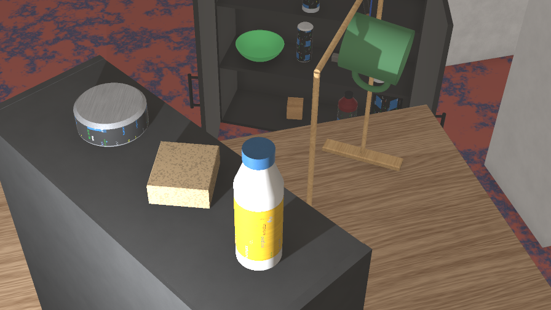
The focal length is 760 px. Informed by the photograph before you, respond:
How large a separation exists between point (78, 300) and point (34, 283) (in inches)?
6.60

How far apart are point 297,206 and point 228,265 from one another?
0.355 feet

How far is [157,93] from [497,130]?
4.101 feet

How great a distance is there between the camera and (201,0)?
6.971ft

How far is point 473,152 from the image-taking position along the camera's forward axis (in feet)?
8.761

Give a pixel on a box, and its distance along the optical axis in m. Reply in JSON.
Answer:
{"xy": [184, 174], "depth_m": 0.818}

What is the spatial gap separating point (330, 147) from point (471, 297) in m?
0.419

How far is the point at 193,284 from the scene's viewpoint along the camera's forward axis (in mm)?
745

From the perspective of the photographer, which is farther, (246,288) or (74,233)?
(74,233)

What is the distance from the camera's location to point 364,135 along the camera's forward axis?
1.485 meters

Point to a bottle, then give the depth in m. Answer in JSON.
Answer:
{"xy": [258, 206], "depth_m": 0.696}

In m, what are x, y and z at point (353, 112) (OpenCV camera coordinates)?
(0.275, -0.148, 2.679)

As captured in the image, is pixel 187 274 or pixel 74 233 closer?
pixel 187 274

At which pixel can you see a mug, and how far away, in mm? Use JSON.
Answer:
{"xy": [375, 50], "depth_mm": 1091}

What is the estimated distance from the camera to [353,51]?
1.102 metres

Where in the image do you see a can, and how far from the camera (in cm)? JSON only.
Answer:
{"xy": [111, 114], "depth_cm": 87.9}

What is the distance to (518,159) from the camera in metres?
2.394

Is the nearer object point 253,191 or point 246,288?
point 253,191

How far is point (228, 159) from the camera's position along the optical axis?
0.877 metres

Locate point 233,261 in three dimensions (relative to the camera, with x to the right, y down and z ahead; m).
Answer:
(-0.042, 0.107, 0.767)

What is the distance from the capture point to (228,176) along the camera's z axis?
0.857m
